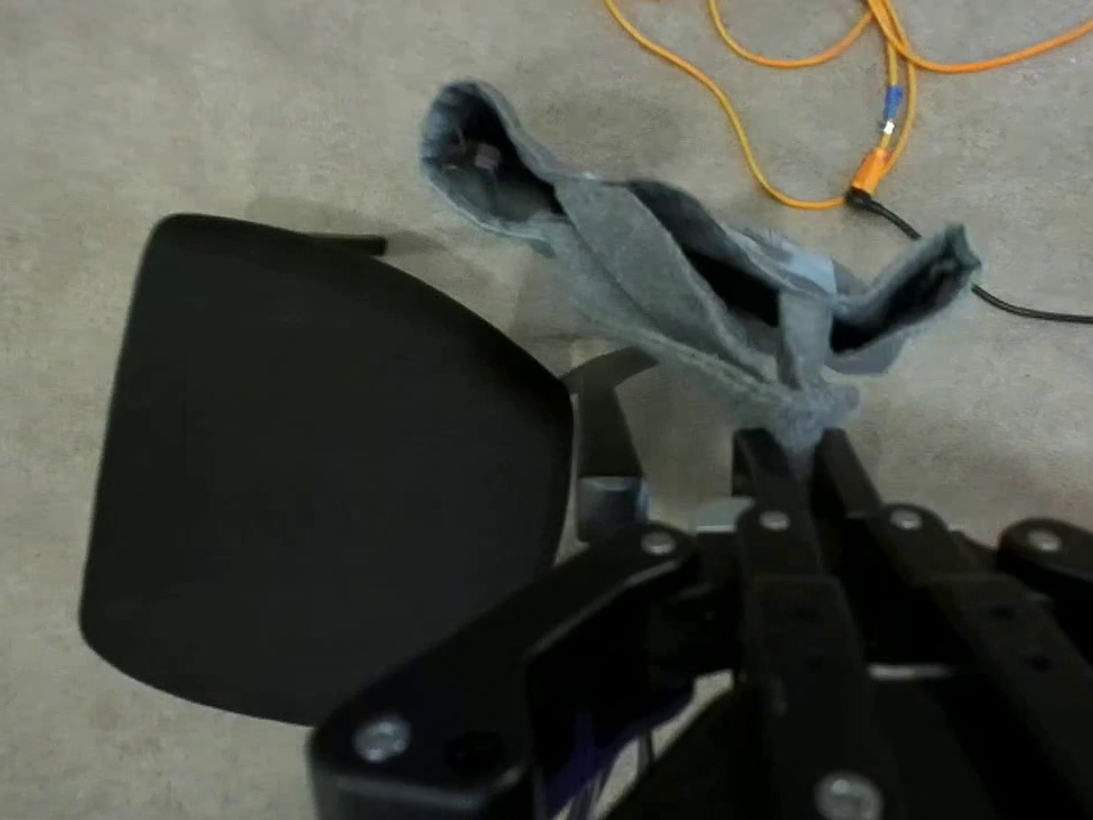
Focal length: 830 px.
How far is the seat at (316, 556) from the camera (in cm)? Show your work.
Actual size ≈ 45.0 cm
Edge pixels: (284, 721), (376, 261)
Size in pixels = √((376 - 284)² + (721 - 261)²) = 469 px
Distance = focal length · actual size / size in pixels = 830 · 45.0 / 469 = 79.6 cm
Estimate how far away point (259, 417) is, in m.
0.748
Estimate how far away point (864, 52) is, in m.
1.071
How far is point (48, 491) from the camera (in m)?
1.326
